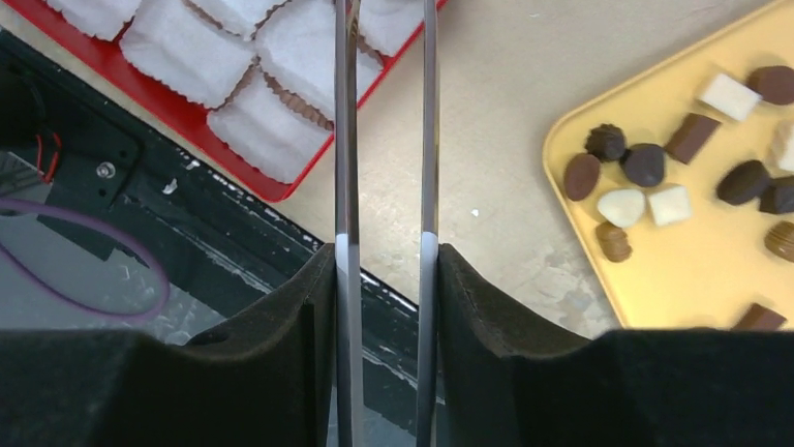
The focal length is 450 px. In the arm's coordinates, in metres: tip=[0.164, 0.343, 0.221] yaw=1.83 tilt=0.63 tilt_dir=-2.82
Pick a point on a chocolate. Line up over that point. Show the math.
Chocolate: pixel (690, 137)
Spot straight below the gripper: (403, 154)
Gap right in the picture ≈ 0.206 m
Gap up in the picture ≈ 0.018 m
Picture right, in the arm's axes = (cos(yaw), sin(yaw)) = (cos(1.83), sin(1.83)) = (-0.256, 0.967)
Picture up, in the arm's axes = (-sin(yaw), cos(yaw)) = (-0.967, -0.256)
Move = gap right · picture right + gap up · picture up = 0.206 · (-0.256, 0.967) + 0.018 · (-0.967, -0.256) = (-0.070, 0.195) m
Goal = tip + move = (0.164, 0.343) + (-0.070, 0.195) = (0.094, 0.538) m
Length of the move = √((-0.070)² + 0.195²) = 0.207 m
Already lined up (within 0.02 m)? 0.207 ≥ 0.02, so no
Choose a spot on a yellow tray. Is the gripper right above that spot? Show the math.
Yellow tray: pixel (702, 270)
Spot straight below the gripper: (403, 154)
Gap right in the picture ≈ 0.250 m
Gap up in the picture ≈ -0.095 m
Picture right, in the arm's axes = (cos(yaw), sin(yaw)) = (cos(1.83), sin(1.83)) = (-0.256, 0.967)
Picture up, in the arm's axes = (-sin(yaw), cos(yaw)) = (-0.967, -0.256)
Move = gap right · picture right + gap up · picture up = 0.250 · (-0.256, 0.967) + (-0.095) · (-0.967, -0.256) = (0.028, 0.266) m
Goal = tip + move = (0.164, 0.343) + (0.028, 0.266) = (0.192, 0.609) m
Length of the move = √(0.028² + 0.266²) = 0.267 m
Lined up (within 0.02 m)? 0.267 ≥ 0.02, so no
